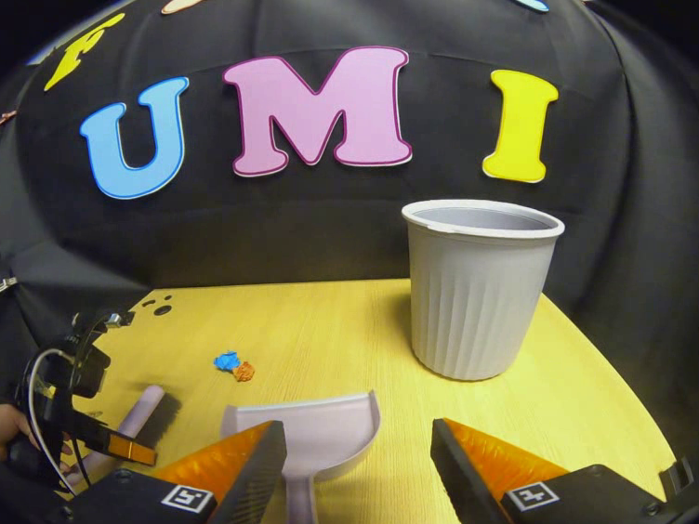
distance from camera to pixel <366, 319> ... 22.5 inches
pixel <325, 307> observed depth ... 24.8 inches
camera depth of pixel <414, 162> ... 23.2 inches
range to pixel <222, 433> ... 11.5 inches
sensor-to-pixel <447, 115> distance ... 20.9 inches
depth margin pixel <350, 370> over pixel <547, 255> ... 5.0 inches
